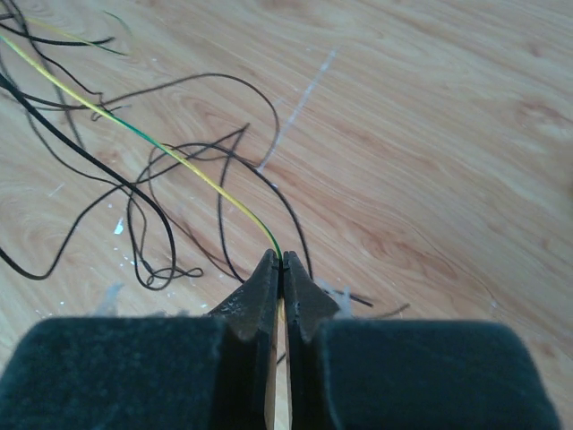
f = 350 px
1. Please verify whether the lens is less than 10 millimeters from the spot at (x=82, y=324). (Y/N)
N
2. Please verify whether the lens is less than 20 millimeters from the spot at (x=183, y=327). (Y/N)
N
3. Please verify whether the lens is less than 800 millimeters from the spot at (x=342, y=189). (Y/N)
Y
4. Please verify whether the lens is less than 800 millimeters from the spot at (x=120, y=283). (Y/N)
Y
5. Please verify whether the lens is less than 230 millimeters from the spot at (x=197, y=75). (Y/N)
N
